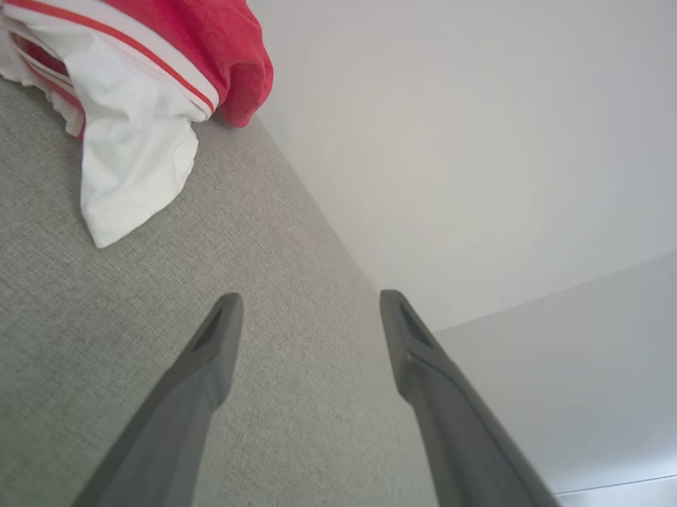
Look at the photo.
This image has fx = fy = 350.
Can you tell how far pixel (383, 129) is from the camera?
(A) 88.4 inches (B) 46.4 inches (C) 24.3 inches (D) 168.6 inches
C
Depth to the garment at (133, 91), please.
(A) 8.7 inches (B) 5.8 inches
B
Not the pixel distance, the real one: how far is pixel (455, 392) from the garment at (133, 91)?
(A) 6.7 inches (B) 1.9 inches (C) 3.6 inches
A
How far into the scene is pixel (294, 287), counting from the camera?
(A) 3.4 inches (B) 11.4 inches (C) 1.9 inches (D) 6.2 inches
B
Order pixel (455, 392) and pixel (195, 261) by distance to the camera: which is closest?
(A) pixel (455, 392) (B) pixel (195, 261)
A
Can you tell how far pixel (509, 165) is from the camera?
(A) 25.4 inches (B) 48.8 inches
A
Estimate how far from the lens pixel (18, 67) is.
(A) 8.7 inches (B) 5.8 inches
B
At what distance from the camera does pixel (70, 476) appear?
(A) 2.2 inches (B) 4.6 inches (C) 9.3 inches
B
